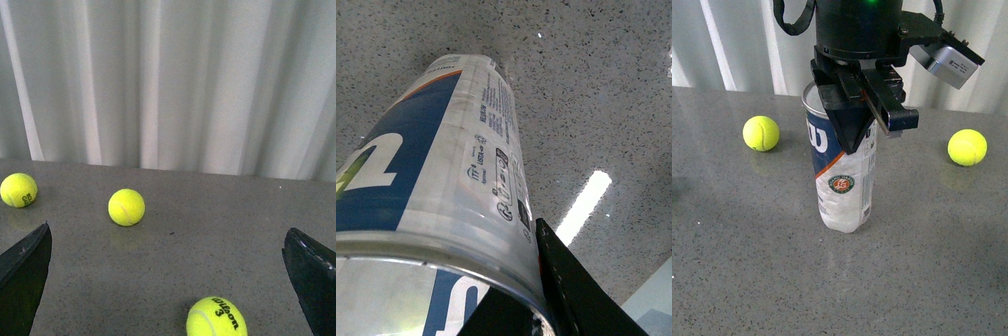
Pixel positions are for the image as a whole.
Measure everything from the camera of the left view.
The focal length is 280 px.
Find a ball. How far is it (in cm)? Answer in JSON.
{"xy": [216, 318], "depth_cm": 30.9}
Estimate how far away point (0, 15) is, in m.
0.567
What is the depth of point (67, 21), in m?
0.573
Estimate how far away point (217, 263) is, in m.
0.453
